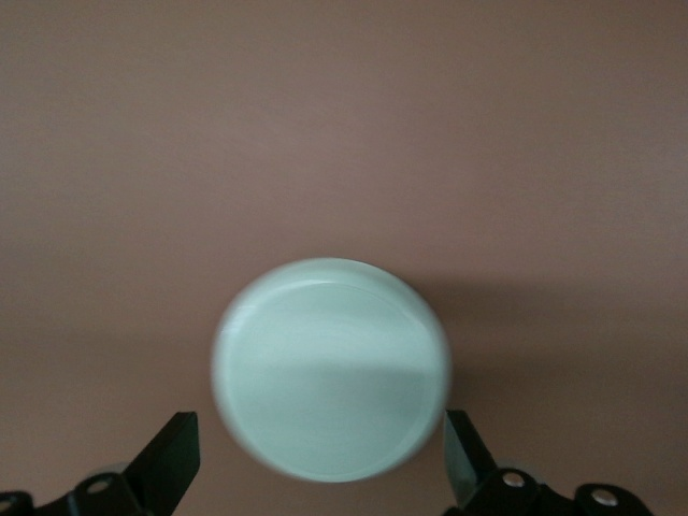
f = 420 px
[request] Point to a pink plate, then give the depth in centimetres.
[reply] Not in frame.
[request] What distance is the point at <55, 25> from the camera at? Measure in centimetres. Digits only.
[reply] 31.4
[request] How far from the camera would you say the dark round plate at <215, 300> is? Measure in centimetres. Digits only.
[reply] Not in view.
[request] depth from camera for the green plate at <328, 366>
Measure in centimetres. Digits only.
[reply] 31.1
